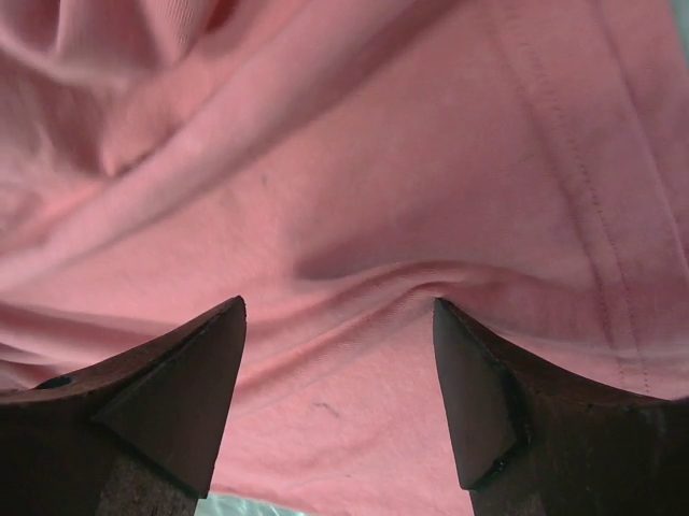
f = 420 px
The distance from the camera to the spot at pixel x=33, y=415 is 51 mm.
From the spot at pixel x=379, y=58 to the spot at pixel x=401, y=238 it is 54 mm.
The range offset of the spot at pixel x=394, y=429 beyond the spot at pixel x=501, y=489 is 113 mm.
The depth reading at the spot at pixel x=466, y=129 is 116 mm.
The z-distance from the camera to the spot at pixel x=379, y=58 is 114 mm.
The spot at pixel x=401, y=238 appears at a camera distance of 138 mm.
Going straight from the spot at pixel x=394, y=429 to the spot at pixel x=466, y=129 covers 137 mm.
